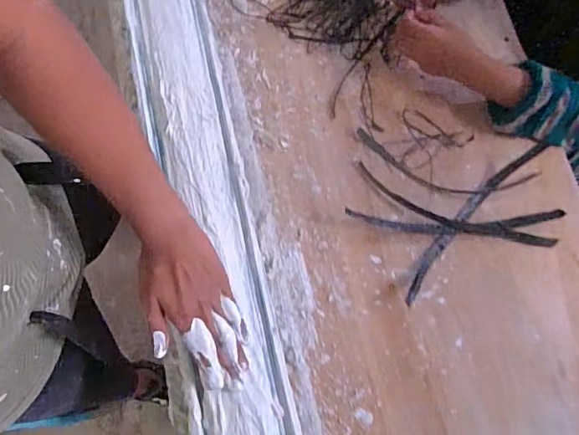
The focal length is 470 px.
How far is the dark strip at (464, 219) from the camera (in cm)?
63.5
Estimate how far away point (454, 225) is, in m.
0.637
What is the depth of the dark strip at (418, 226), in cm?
62.2
